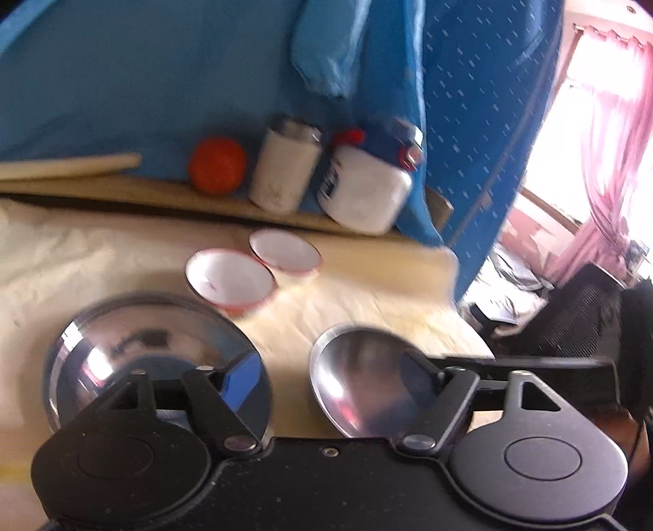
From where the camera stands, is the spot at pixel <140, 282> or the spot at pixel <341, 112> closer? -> The spot at pixel <140, 282> is closest.
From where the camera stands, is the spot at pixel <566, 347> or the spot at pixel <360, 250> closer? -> The spot at pixel <360, 250> is closest.
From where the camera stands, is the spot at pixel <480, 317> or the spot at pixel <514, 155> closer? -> The spot at pixel <514, 155> is closest.
